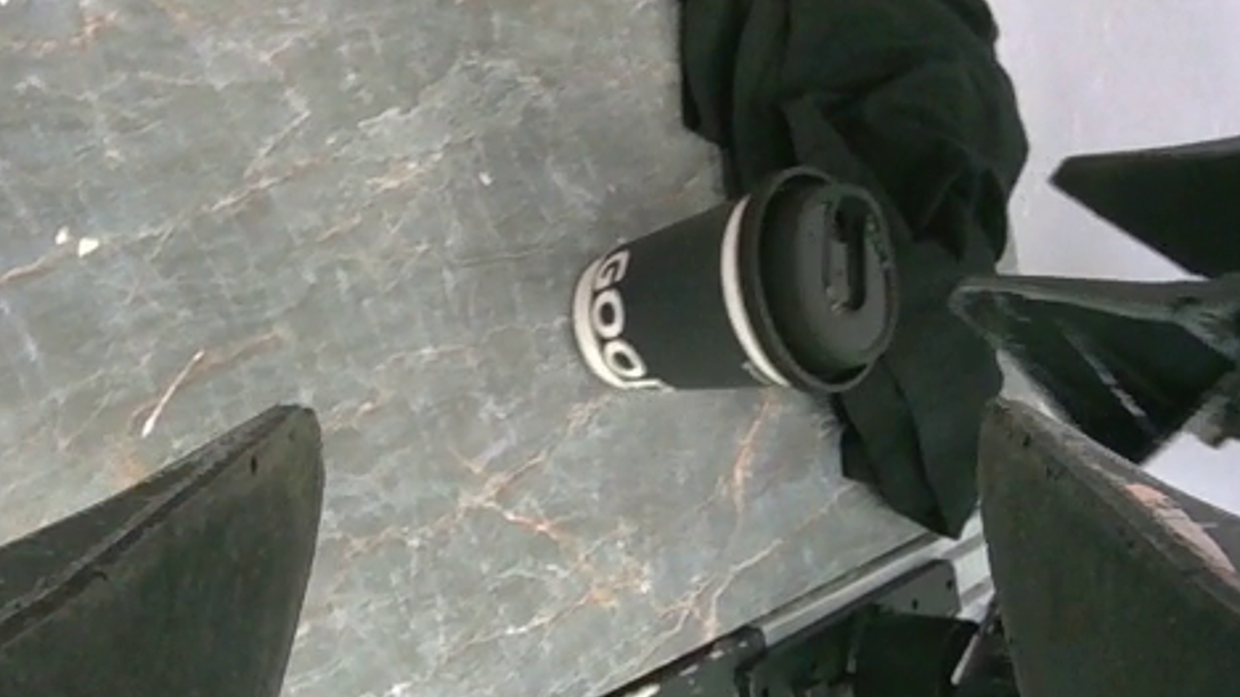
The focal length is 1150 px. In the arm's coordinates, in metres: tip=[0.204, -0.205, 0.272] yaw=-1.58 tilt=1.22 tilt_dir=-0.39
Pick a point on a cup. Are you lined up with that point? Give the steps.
Cup: pixel (737, 300)
Where the gripper would land if lowered vertically: (2, 474)
Offset right in the image ≈ 0.216 m
Offset up in the image ≈ 0.065 m
Image right, in the arm's axes = (cos(yaw), sin(yaw)) = (cos(-1.58), sin(-1.58)) = (-0.009, -1.000)
Image up, in the arm's axes = (-sin(yaw), cos(yaw)) = (1.000, -0.009)
Move = offset right · image right + offset up · image up = 0.216 · (-0.009, -1.000) + 0.065 · (1.000, -0.009) = (0.063, -0.217) m
Goal = tip + move = (0.204, -0.205) + (0.063, -0.217) = (0.267, -0.422) m
Length of the move = √(0.063² + (-0.217)²) = 0.226 m
Lined up (within 0.02 m)? 0.226 ≥ 0.02, so no
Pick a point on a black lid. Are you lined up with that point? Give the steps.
Black lid: pixel (825, 234)
Where the gripper would land if lowered vertically: (2, 474)
Offset right in the image ≈ 0.242 m
Offset up in the image ≈ 0.090 m
Image right, in the arm's axes = (cos(yaw), sin(yaw)) = (cos(-1.58), sin(-1.58)) = (-0.009, -1.000)
Image up, in the arm's axes = (-sin(yaw), cos(yaw)) = (1.000, -0.009)
Move = offset right · image right + offset up · image up = 0.242 · (-0.009, -1.000) + 0.090 · (1.000, -0.009) = (0.088, -0.243) m
Goal = tip + move = (0.204, -0.205) + (0.088, -0.243) = (0.292, -0.448) m
Length of the move = √(0.088² + (-0.243)²) = 0.258 m
Lined up (within 0.02 m)? 0.258 ≥ 0.02, so no
